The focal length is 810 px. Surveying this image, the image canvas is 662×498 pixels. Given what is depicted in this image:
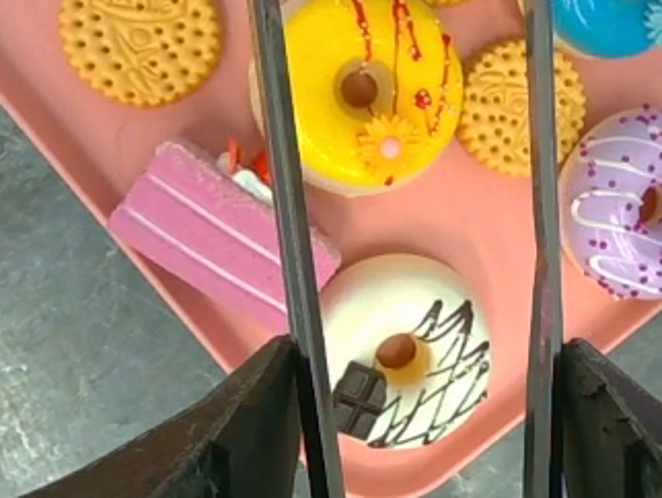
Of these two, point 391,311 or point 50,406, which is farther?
point 50,406

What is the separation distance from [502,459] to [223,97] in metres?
0.171

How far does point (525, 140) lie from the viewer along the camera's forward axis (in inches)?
10.93

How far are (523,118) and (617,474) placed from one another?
0.198 meters

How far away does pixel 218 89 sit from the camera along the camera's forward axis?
27.4 cm

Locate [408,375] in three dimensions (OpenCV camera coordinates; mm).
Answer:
(27, 43, 273)

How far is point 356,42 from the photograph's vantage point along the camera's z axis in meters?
0.250

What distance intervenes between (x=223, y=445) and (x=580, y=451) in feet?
0.186

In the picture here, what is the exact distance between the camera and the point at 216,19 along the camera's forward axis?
0.264m

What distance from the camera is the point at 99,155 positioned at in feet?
0.898

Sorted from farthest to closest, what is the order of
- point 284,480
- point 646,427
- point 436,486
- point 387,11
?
point 436,486
point 387,11
point 284,480
point 646,427

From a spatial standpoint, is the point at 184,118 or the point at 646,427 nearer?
the point at 646,427

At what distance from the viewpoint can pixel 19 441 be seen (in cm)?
28.9

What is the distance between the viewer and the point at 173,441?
0.327 ft

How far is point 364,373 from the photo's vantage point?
261 millimetres

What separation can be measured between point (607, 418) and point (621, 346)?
0.220 metres

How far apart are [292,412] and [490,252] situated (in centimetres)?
17.0

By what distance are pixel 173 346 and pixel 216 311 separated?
0.021m

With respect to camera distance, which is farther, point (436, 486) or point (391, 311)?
point (436, 486)

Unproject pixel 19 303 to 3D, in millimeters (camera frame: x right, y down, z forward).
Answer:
(-102, 18, 282)

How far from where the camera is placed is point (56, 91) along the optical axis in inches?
10.60

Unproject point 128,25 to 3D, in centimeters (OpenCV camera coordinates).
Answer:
(-6.2, -6.9, 26.0)

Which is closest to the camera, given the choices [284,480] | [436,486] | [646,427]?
[646,427]
